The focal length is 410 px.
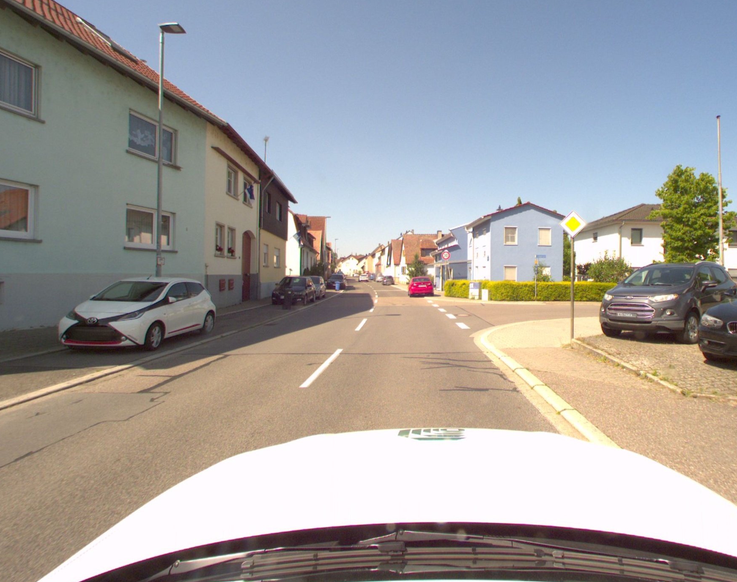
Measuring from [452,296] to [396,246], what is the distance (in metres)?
50.1

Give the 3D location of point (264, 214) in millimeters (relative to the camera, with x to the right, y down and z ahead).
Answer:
(-6027, -4512, 25426)

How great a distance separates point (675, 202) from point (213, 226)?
1808cm

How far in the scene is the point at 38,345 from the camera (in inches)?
362

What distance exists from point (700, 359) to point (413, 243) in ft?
188

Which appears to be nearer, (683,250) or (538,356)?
(538,356)

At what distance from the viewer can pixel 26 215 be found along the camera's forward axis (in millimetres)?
11105

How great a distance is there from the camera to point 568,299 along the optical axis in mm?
22875

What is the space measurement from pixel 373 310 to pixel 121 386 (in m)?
12.7

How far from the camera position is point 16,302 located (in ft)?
35.2

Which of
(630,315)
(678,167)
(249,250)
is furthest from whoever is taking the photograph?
(249,250)

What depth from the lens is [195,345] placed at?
10001 millimetres

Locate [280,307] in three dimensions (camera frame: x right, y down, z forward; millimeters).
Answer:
(-3931, 729, 19904)

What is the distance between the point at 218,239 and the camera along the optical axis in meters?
18.7

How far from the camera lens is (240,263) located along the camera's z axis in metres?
21.2

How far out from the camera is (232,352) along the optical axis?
9.01 meters

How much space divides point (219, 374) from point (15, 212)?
7951 mm

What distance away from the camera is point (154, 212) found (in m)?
14.5

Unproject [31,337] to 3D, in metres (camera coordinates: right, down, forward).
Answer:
(-7.06, 0.95, 9.90)

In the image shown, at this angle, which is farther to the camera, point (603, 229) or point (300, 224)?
point (300, 224)

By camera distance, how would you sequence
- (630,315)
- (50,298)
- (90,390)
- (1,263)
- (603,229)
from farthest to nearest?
(603,229) → (50,298) → (1,263) → (630,315) → (90,390)

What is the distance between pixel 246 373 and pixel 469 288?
20.8 metres
